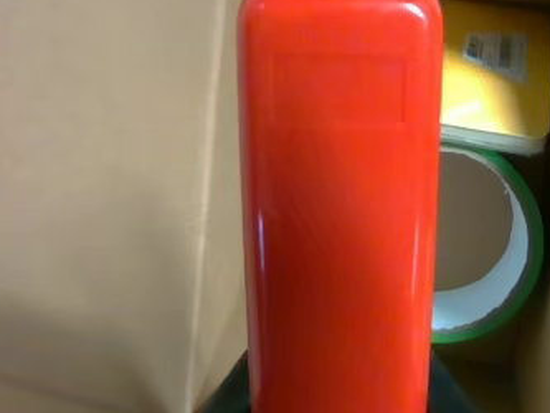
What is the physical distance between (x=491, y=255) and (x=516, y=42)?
10.5 cm

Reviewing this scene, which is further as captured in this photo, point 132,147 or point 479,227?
point 479,227

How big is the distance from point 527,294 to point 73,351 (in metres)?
0.182

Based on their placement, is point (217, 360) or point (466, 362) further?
point (466, 362)

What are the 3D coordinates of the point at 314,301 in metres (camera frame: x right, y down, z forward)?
(0.005, 0.011, 0.061)

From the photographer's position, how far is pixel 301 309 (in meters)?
0.062

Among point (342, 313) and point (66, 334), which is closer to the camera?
point (342, 313)

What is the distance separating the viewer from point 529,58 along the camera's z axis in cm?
20.7

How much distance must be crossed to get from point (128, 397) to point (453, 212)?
16.7 cm

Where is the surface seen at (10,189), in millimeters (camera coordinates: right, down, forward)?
(-100, -7, 218)

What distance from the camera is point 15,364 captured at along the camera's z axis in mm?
230

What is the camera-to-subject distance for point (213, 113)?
0.188 m

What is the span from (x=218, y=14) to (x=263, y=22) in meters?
0.135

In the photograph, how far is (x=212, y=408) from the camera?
7.3 cm

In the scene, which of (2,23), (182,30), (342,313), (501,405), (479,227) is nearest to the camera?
(342,313)

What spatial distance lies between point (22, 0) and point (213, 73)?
79 millimetres

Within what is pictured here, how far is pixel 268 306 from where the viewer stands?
0.205ft

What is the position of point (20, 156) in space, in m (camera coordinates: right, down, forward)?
(-0.095, -0.019, 0.214)

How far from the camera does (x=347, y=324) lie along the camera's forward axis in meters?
0.062

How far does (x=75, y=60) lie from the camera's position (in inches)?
7.92

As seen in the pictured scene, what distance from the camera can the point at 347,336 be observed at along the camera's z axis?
2.44 inches

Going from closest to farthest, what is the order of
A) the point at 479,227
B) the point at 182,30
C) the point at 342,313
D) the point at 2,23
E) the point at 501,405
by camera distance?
the point at 342,313 < the point at 182,30 < the point at 2,23 < the point at 501,405 < the point at 479,227
